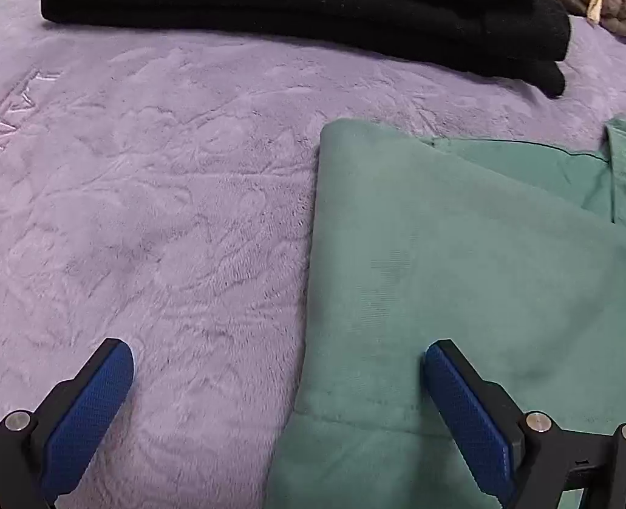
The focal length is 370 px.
How far is the point at (105,129) to the point at (105,93)? I need it in metres. Format: JSON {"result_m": 0.034}
How far is the point at (278,500) to the point at (90,10)? I need it in metres. Format: JSON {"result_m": 0.335}
How far is the point at (266,229) to the point at (453,78)? I need it in metres. Format: JSON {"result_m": 0.165}
Which of these two is further from the camera: the point at (105,93), the point at (266,229)? Format: JSON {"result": "point at (105,93)"}
how much further back is the point at (90,10) compared to the point at (278,500)
I need it in metres. Format: JSON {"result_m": 0.108}
I'm trying to tell which is farther from the camera, the point at (105,129) or the point at (359,231). Format: JSON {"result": "point at (105,129)"}
